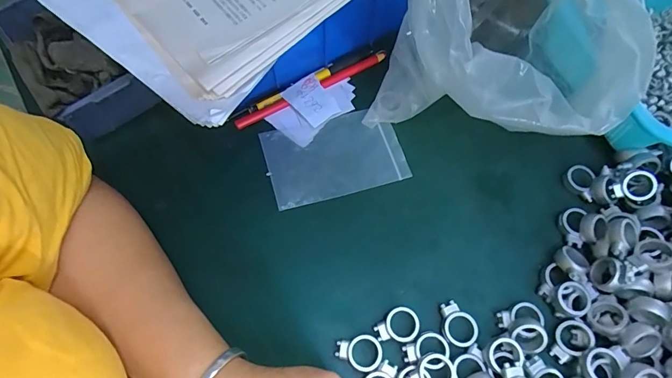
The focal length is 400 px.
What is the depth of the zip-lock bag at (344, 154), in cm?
36.8
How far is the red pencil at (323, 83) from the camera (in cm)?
39.2
